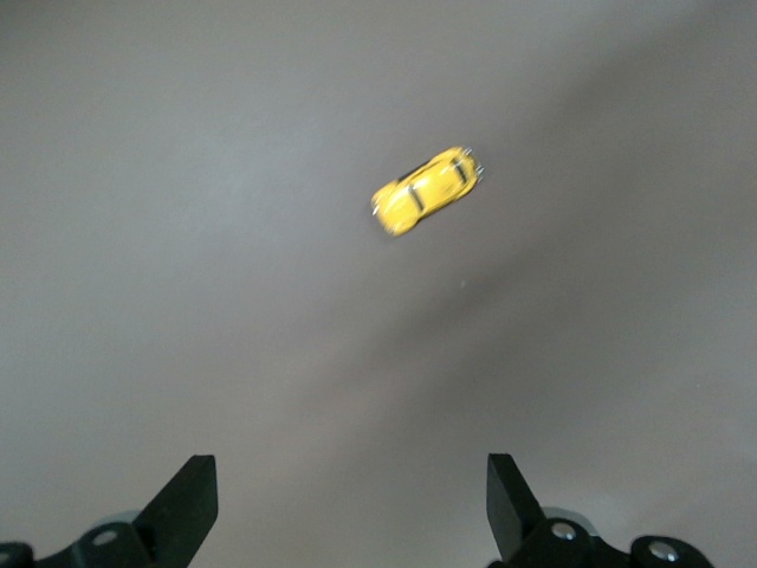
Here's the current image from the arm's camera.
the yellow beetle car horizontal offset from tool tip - right: 7.9 cm
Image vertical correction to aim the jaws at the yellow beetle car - up
